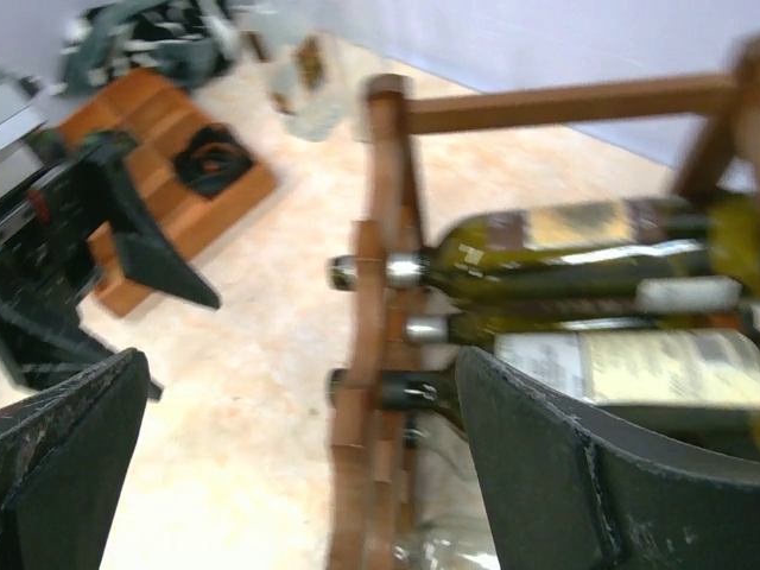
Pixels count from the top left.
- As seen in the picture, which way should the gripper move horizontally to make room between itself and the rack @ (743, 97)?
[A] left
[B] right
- [A] left
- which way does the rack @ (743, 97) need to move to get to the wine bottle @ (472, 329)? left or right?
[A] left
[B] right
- [A] left
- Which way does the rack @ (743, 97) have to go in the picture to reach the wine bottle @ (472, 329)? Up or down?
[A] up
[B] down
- [B] down
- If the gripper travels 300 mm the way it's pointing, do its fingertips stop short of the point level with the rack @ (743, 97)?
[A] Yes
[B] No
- [B] No
